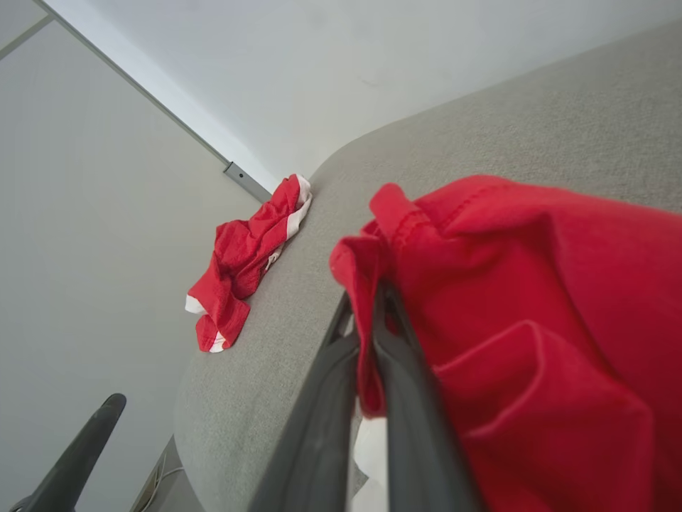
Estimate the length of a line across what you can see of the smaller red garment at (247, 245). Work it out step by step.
Physical size ≈ 23.6 cm
Edge pixels: (196, 335), (286, 178)
Apparent size = √((286 − 196)² + (335 − 178)²) = 181 px
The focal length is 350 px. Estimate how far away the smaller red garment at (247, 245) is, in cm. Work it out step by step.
Depth = focal length × physical size ÷ apparent size = 350 × 23.6 ÷ 181 = 45.6 cm
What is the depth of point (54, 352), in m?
0.766
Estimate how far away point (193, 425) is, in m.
0.358
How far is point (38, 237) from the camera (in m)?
0.752
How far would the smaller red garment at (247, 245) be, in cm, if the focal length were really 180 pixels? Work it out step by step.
Depth = focal length × physical size ÷ apparent size = 180 × 23.6 ÷ 181 = 23.5 cm
